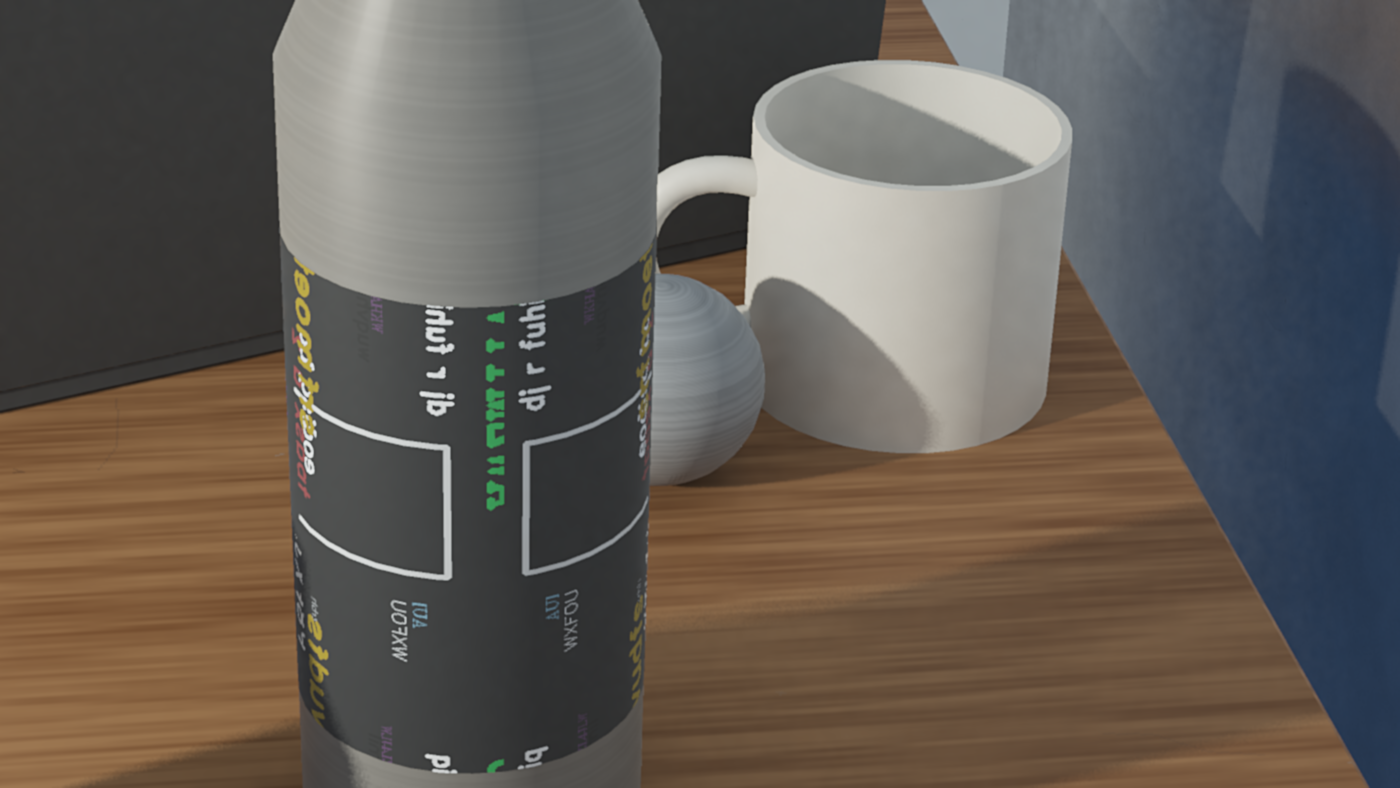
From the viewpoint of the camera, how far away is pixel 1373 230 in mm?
910

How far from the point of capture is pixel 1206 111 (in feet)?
3.491

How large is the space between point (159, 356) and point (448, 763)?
256 mm

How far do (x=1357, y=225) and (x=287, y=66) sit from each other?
45.5cm

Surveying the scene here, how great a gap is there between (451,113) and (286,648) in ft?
0.724

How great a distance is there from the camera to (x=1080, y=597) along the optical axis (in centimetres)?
76.1

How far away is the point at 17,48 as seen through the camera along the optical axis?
76.3 cm

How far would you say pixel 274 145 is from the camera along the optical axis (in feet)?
2.685

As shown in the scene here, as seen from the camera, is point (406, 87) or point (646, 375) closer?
point (406, 87)

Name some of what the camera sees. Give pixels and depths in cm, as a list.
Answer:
- mug (896, 265): 79.4 cm

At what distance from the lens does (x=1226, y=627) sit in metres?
0.751

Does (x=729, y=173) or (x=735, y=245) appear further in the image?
(x=735, y=245)

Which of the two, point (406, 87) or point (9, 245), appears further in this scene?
point (9, 245)

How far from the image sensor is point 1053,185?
80.4cm

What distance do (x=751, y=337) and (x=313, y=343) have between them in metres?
0.219

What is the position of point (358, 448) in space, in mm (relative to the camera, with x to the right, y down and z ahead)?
(-68, 11, 589)

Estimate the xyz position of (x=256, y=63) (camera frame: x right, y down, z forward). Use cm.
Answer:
(-12.0, -8.9, 80.1)

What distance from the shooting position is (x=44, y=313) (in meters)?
0.811
